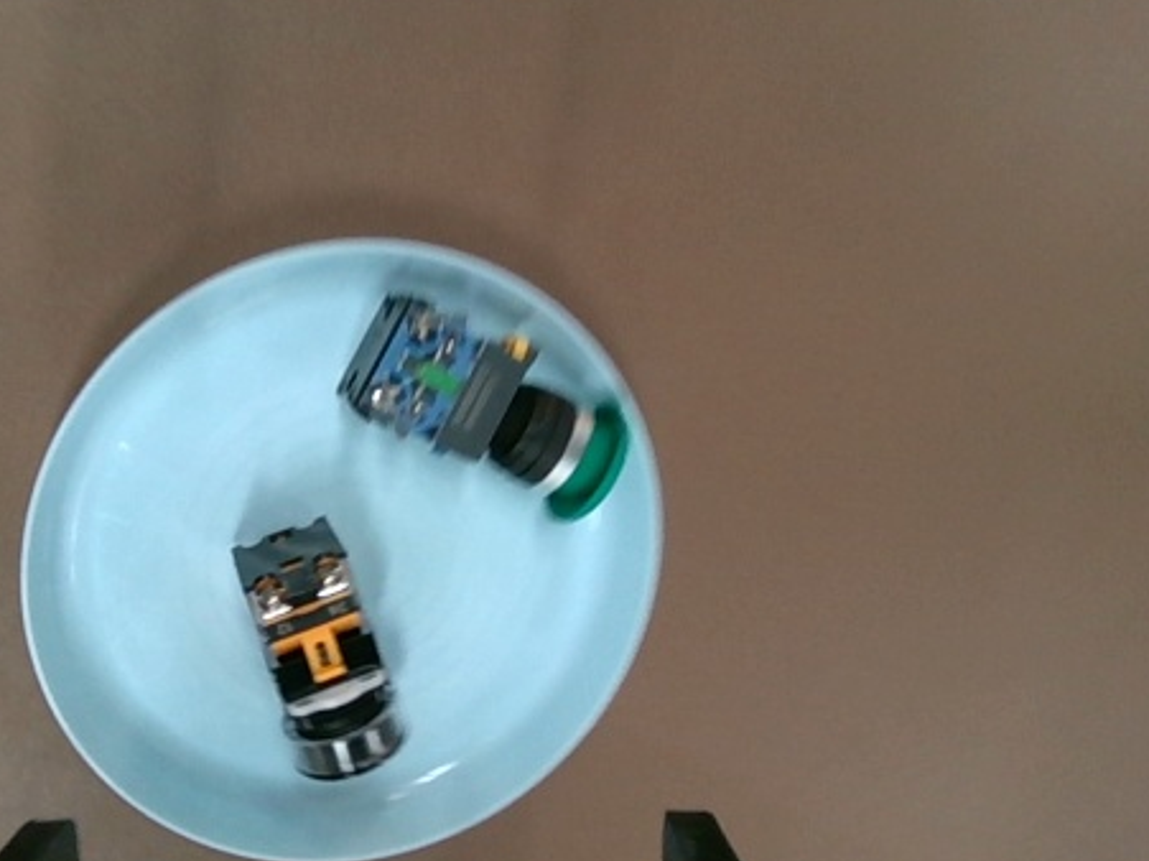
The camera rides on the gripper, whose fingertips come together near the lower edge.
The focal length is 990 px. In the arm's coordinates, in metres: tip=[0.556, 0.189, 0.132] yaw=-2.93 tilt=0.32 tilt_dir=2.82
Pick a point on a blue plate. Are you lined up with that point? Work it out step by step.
Blue plate: at (207, 439)
Where the gripper would land: (288, 603)
Gap right in the image ≈ -0.016 m
Gap up in the image ≈ 0.039 m
Image right, in the arm's axes = (cos(yaw), sin(yaw)) = (cos(-2.93), sin(-2.93)) = (-0.978, -0.210)
Image up, in the arm's axes = (-sin(yaw), cos(yaw)) = (0.210, -0.978)
Move = gap right × image right + gap up × image up = -0.016 × (-0.978, -0.210) + 0.039 × (0.210, -0.978) = (0.024, -0.035) m
Target = tip + move = (0.556, 0.189) + (0.024, -0.035) = (0.580, 0.154) m
Distance to move = √(0.024² + (-0.035)²) = 0.042 m
Lined up (within 0.02 m)? 0.042 ≥ 0.02, so no
